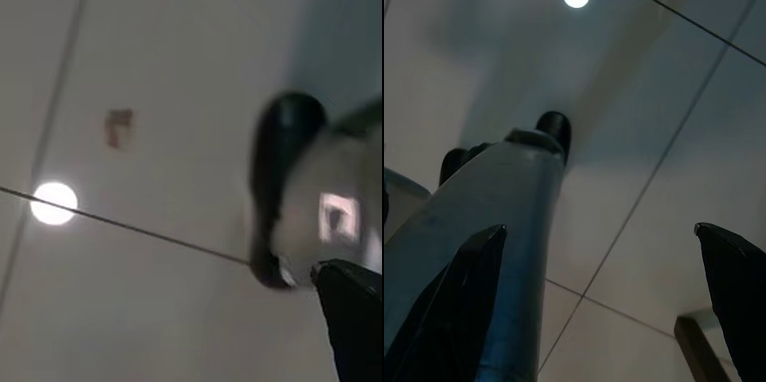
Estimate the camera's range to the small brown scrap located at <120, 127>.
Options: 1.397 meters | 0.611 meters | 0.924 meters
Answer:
0.611 meters
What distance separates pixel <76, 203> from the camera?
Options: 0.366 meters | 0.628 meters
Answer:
0.628 meters
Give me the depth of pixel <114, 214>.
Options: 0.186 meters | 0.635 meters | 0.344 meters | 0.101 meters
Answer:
0.635 meters
